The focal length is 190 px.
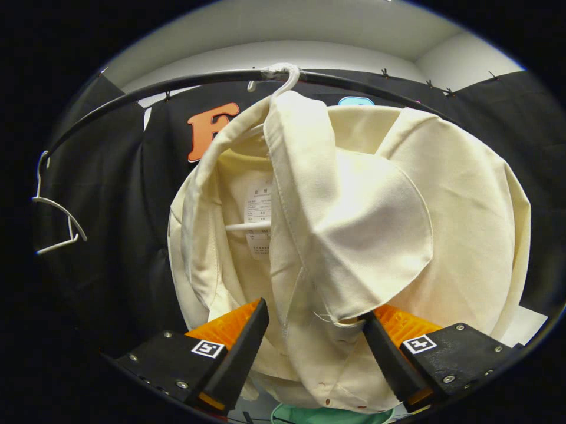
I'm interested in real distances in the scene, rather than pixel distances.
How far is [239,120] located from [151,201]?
0.986 meters

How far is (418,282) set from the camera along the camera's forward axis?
0.330 feet

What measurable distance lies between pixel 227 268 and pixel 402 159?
0.617 feet

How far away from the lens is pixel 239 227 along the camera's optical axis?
189 mm

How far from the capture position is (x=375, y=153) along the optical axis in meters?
0.113

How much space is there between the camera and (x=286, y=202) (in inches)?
4.49

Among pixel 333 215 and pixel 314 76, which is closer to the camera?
pixel 333 215

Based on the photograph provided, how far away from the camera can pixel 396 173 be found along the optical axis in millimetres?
95

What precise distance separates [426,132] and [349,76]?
106.6 cm

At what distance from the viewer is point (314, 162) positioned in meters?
0.107

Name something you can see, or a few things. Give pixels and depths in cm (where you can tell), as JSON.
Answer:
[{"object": "white hanger", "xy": [296, 75]}, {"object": "black rail", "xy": [173, 82]}, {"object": "shirt", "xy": [342, 235], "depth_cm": 9.0}]

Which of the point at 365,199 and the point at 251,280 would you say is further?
the point at 251,280

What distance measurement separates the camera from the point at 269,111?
0.511 ft

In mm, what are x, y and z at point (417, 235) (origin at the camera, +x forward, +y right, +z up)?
(93, 82, -17)

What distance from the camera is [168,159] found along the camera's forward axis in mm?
848

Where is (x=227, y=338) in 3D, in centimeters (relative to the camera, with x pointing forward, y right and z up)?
(7.9, -3.4, -7.9)

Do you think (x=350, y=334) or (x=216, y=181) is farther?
(x=216, y=181)

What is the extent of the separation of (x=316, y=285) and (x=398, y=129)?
128 mm
